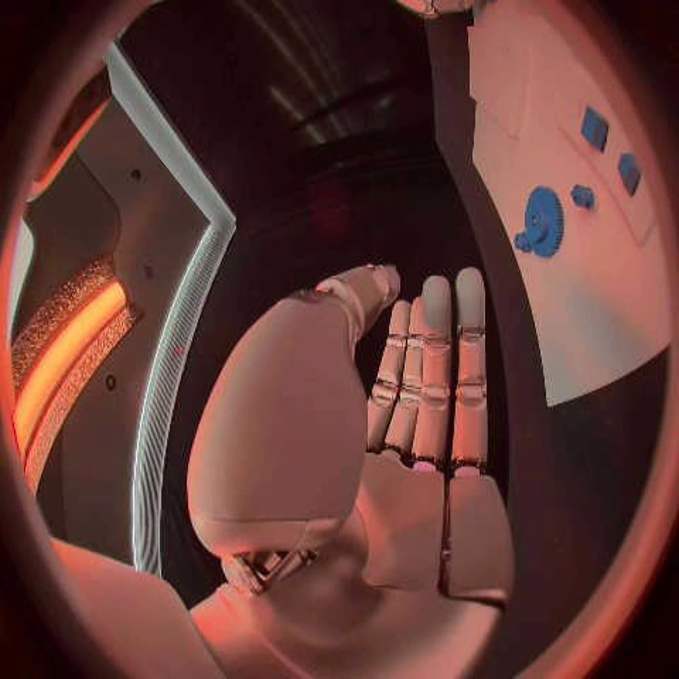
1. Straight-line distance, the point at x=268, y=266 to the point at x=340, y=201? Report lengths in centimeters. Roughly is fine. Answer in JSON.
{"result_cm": 55}
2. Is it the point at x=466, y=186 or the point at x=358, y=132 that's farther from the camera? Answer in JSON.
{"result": "point at x=358, y=132"}
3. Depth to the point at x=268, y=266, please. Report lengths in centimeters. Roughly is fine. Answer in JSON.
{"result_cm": 113}
